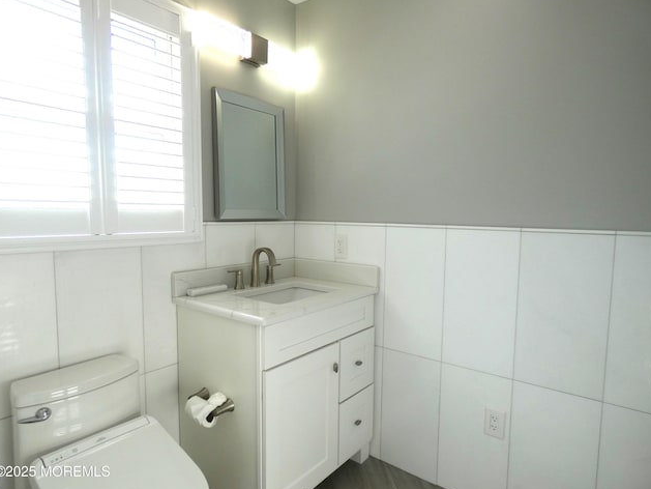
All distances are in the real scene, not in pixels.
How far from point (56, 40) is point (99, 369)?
107 centimetres

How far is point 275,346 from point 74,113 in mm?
1029

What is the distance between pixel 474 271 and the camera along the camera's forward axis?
5.12 ft

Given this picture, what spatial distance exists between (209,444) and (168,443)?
35 centimetres

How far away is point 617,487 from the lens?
4.26 feet

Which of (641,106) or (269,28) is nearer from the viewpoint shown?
(641,106)

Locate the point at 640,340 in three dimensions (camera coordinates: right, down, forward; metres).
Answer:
(1.05, 0.32, 1.25)

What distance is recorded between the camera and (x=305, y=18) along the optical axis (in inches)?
80.6

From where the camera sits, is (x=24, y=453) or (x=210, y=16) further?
(x=210, y=16)

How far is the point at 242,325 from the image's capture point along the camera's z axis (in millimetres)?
1315

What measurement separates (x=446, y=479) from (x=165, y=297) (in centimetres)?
147

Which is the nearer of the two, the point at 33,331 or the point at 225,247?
the point at 33,331

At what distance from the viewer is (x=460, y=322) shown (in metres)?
1.61

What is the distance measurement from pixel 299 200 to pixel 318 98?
559 millimetres

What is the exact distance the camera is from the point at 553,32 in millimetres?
1348

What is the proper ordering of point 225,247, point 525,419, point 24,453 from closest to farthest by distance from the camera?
point 24,453 < point 525,419 < point 225,247

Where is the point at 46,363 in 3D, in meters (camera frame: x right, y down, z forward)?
(-0.93, 0.39, 1.24)

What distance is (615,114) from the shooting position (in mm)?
1257

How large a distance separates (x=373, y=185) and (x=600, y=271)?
3.22 feet

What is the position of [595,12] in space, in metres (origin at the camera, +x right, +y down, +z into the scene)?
(0.92, -0.79, 1.27)

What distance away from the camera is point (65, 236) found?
4.06ft

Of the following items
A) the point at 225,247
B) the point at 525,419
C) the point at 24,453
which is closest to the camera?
the point at 24,453

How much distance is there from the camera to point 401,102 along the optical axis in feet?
5.67
